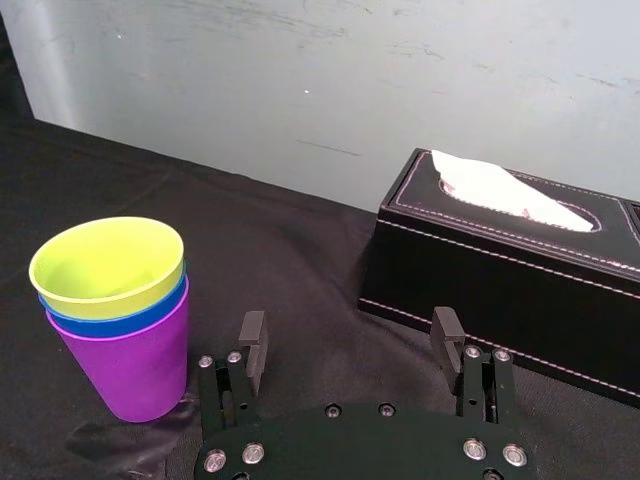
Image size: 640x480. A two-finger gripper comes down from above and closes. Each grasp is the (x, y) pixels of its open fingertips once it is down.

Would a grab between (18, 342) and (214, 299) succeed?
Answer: Yes

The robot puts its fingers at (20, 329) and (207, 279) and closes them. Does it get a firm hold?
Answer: Yes

